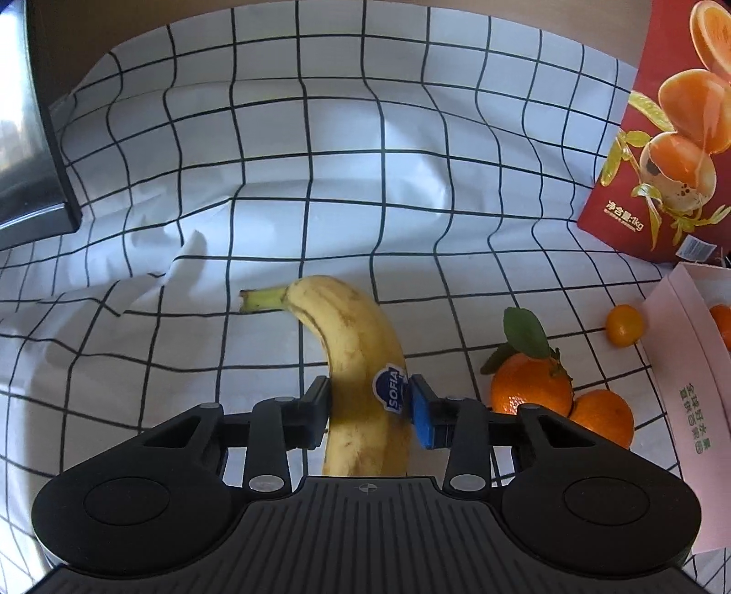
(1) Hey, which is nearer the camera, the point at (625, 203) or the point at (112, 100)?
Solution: point at (112, 100)
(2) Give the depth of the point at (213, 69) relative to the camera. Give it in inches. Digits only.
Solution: 7.5
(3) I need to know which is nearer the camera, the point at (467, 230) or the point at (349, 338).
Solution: point at (349, 338)
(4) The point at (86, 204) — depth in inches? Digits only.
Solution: 7.8
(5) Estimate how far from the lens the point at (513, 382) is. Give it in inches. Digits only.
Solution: 5.8
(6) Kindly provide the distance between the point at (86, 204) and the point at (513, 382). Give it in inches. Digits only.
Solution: 12.6
